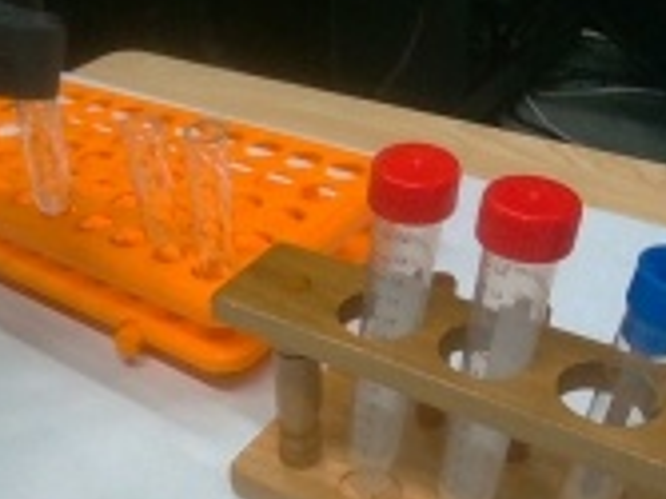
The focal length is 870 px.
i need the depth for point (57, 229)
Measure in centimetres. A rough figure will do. Looks like 35 cm.
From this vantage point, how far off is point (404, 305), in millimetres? Close to 225 mm.
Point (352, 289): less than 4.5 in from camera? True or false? False
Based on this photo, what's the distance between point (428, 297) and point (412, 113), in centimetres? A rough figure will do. Close to 38 cm.
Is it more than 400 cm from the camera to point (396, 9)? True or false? False
